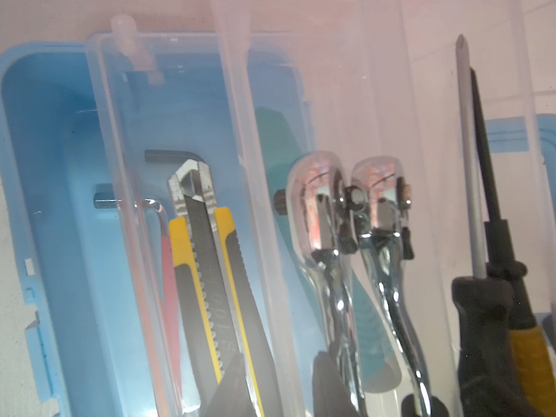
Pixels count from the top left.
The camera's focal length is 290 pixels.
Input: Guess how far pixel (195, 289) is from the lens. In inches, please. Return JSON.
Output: {"result_in": 4.8}
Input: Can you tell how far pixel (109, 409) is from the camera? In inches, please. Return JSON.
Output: {"result_in": 7.4}
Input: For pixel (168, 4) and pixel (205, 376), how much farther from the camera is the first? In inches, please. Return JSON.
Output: {"result_in": 4.2}
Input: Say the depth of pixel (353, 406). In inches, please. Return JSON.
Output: {"result_in": 2.8}
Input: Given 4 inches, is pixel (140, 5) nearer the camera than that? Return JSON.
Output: {"result": false}
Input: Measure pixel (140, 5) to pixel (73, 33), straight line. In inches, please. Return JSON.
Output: {"result_in": 2.0}
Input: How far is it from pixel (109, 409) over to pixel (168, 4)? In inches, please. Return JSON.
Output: {"result_in": 10.7}
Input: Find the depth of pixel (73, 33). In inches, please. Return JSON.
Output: {"result_in": 7.9}
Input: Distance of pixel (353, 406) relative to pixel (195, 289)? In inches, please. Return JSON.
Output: {"result_in": 2.9}
